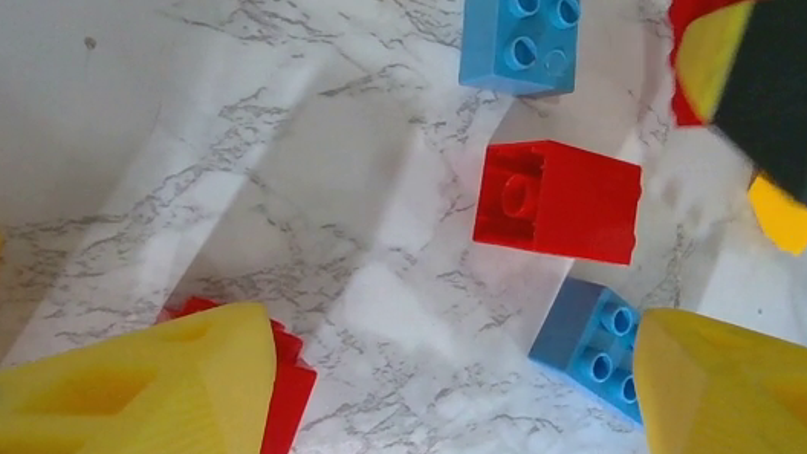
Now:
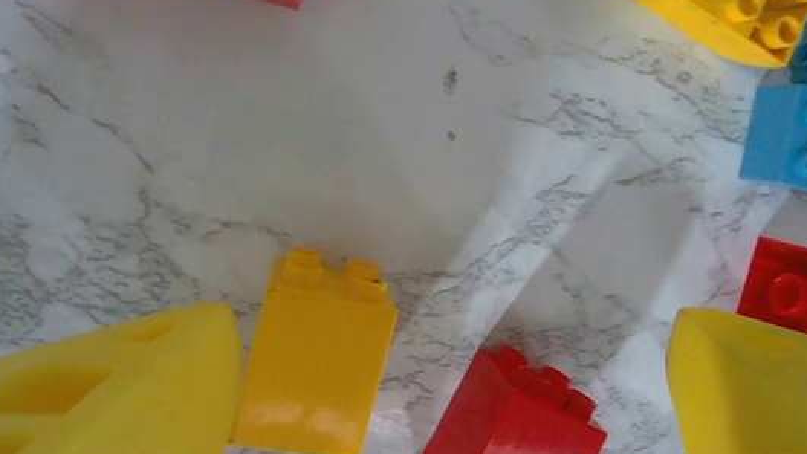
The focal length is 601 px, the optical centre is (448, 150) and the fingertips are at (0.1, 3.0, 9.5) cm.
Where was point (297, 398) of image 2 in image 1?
out of view
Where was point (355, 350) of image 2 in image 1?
out of view
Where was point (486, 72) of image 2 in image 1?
out of view
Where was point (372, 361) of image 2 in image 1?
out of view
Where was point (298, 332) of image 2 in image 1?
out of view
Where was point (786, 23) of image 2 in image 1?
out of view
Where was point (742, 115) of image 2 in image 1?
[454, 17]
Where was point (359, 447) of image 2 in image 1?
out of view
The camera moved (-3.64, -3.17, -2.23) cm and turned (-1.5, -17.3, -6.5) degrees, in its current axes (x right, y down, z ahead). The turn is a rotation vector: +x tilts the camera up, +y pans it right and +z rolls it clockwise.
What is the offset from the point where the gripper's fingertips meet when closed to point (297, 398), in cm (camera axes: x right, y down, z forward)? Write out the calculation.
Same point in image 1: out of view, so can't triangulate
Depth by eye ~ 14.1 cm
Right of the camera = (x - centre x) * depth / focal length = (297 - 448) * 14.1 / 601 = -3.5 cm
Down from the camera = (y - centre y) * depth / focal length = (398 - 150) * 14.1 / 601 = 5.8 cm
From the fingertips = (right, down, depth) - fingertips = (-3.5, 5.8, 14.1) - (0.1, 3.0, 9.5) = (-3.6, 2.8, 4.6) cm
Between the fingers? no
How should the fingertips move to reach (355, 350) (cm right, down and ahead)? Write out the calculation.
Same point in image 1: out of view, so can't triangulate
Depth by eye ~ 14.3 cm
Right of the camera = (x - centre x) * depth / focal length = (355 - 448) * 14.3 / 601 = -2.2 cm
Down from the camera = (y - centre y) * depth / focal length = (350 - 150) * 14.3 / 601 = 4.8 cm
From the fingertips = (right, down, depth) - fingertips = (-2.2, 4.8, 14.3) - (0.1, 3.0, 9.5) = (-2.3, 1.8, 4.8) cm
Between the fingers? no
